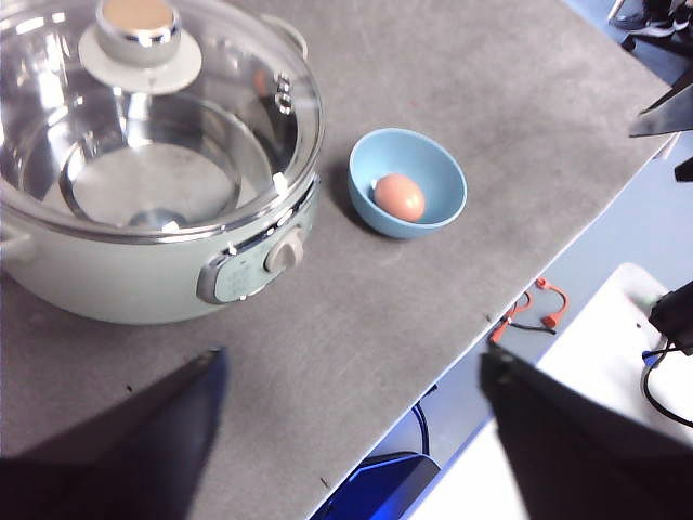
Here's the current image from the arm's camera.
The lateral move that lines the hand up with the lid is 16.2 centimetres to the left.
The lateral move that lines the hand up with the egg is 4.1 centimetres to the right.
The up/down move of the end effector in its own frame that lines it up with the lid is 3.6 centimetres up.
In the gripper's forward direction, the gap from the tips to the egg measures 34.2 centimetres.
